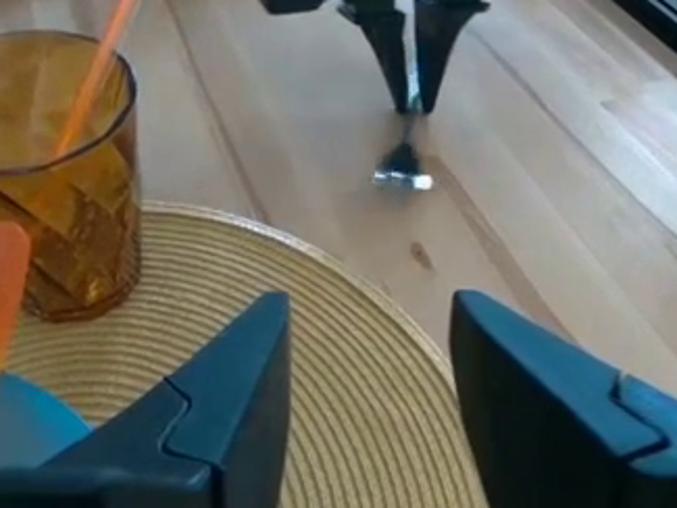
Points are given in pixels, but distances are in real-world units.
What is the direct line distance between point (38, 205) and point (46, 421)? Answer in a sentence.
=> The distance of point (38, 205) from point (46, 421) is about 0.08 metres.
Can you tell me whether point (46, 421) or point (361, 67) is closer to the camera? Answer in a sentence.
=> Of point (46, 421) and point (361, 67), the lower depth value goes to point (46, 421).
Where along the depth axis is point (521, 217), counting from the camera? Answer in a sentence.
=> From the viewpoint of this photo, point (521, 217) is 0.39 metres away.
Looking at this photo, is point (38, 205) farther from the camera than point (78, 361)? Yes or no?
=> No.
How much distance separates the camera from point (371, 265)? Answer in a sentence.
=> The camera sees point (371, 265) at a depth of 0.36 metres.
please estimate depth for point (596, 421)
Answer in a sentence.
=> The z-distance from the camera to point (596, 421) is 0.07 metres.
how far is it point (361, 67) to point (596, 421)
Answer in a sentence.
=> Point (361, 67) and point (596, 421) sit about 0.43 metres from each other.
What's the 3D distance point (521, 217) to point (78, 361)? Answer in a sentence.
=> The distance from point (521, 217) to point (78, 361) is 0.25 metres.
